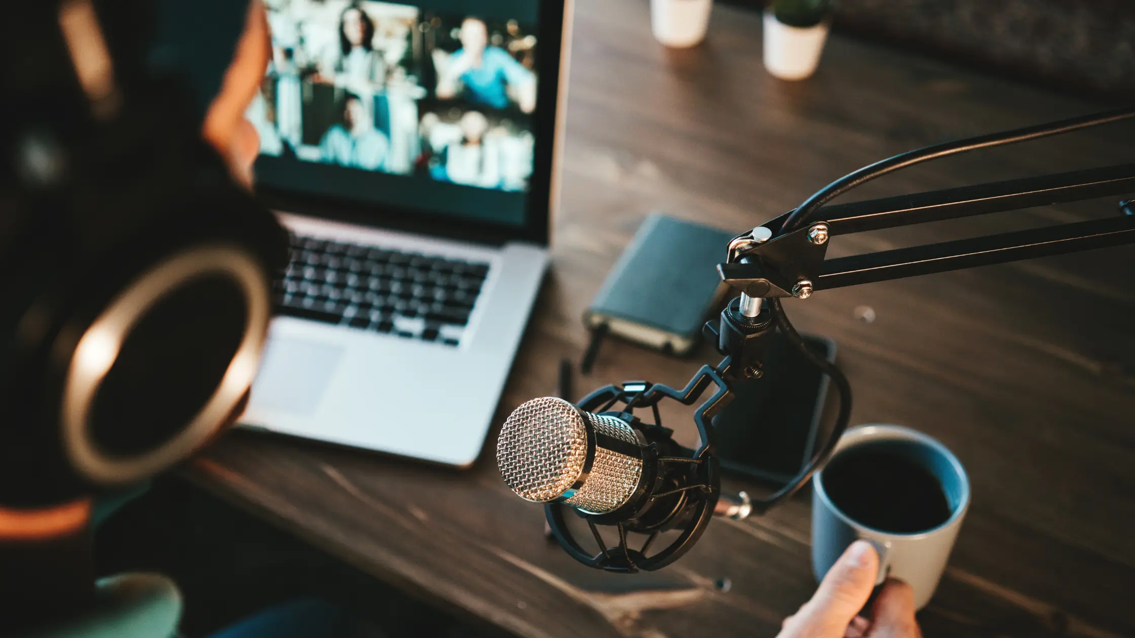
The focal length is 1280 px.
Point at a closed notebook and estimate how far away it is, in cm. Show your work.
Pixel: (663, 285)
Opposite edges: (620, 336), (712, 227)
Size in pixels = sqrt((712 - 620)^2 + (336 - 227)^2) = 143 px
Physical size ≈ 11.4 cm
Distance = focal length * physical size / size in pixels = 1280 * 11.4 / 143 = 102.0 cm
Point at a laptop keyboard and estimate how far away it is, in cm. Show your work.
Pixel: (380, 289)
Opposite edges: (278, 280), (476, 301)
Size in pixels = sqrt((476 - 278)^2 + (301 - 280)^2) = 199 px
Physical size ≈ 16.2 cm
Distance = focal length * physical size / size in pixels = 1280 * 16.2 / 199 = 104.2 cm
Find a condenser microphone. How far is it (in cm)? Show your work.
Pixel: (611, 479)
Opposite edges: (499, 436), (743, 518)
Size in pixels = sqrt((743 - 499)^2 + (518 - 436)^2) = 257 px
Physical size ≈ 12.6 cm
Distance = focal length * physical size / size in pixels = 1280 * 12.6 / 257 = 62.8 cm
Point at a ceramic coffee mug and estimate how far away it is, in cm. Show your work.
Pixel: (889, 504)
Opposite edges: (837, 445), (943, 570)
Size in pixels = sqrt((943 - 837)^2 + (570 - 445)^2) = 164 px
Physical size ≈ 10.5 cm
Distance = focal length * physical size / size in pixels = 1280 * 10.5 / 164 = 82.0 cm
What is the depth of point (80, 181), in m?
0.501
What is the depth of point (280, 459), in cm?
93.4
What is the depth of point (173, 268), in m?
0.514
